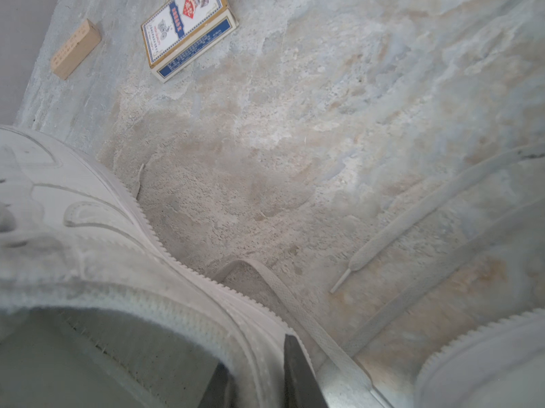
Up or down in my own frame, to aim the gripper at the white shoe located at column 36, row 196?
up

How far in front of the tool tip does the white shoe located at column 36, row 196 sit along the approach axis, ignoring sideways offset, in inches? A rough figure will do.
1in

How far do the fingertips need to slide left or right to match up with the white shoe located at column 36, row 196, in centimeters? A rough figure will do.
left by 9cm

